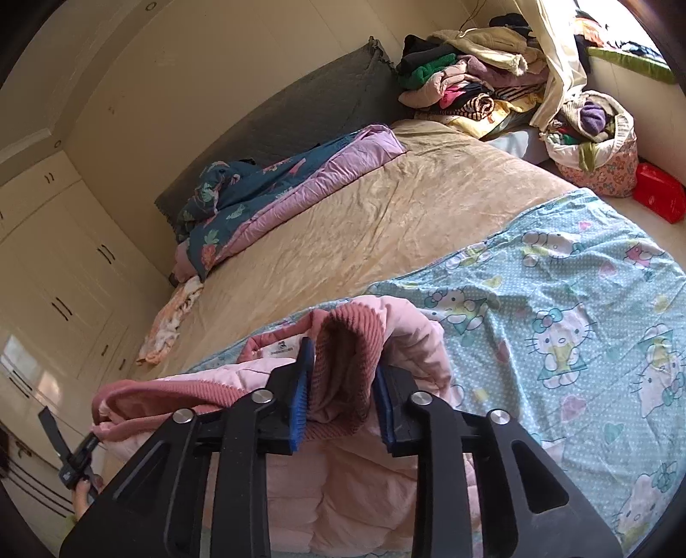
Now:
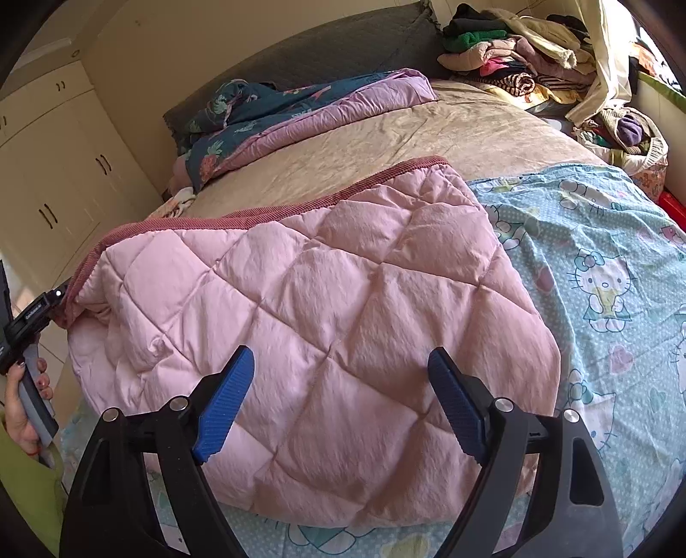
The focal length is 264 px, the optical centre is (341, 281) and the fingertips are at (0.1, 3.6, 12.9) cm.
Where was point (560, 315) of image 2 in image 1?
[514, 383]
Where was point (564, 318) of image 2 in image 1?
[516, 386]
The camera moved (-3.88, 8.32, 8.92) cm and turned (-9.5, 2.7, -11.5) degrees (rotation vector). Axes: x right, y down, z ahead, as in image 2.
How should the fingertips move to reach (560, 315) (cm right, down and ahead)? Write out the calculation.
Match in image 1: (514, 383)
Lens distortion: too large to triangulate
Depth by eye: about 18.4 cm
Right of the camera: about 20.8 cm
Down from the camera: about 3.2 cm
From the fingertips = (right, down, depth) - fingertips = (20.8, 3.2, 18.4) - (0.1, 3.6, 12.9) = (20.7, -0.4, 5.5) cm
Between the fingers? no
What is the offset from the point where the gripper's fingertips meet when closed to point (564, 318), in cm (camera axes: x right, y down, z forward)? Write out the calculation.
Match in image 1: (516, 386)
Lens distortion: too large to triangulate
Depth by eye: about 17.7 cm
Right of the camera: about 20.6 cm
Down from the camera: about 3.4 cm
From the fingertips = (right, down, depth) - fingertips = (20.6, 3.4, 17.7) - (0.1, 3.6, 12.9) = (20.5, -0.2, 4.8) cm
Between the fingers? no
